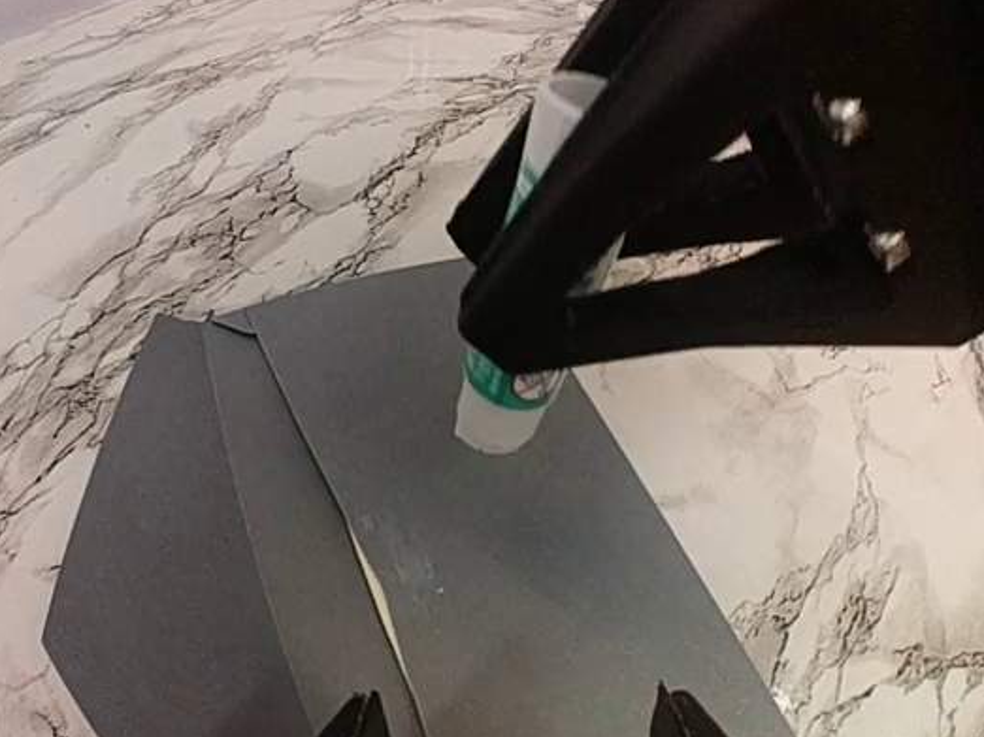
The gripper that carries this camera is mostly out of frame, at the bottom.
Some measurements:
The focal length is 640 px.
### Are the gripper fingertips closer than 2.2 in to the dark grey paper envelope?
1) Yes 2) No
2

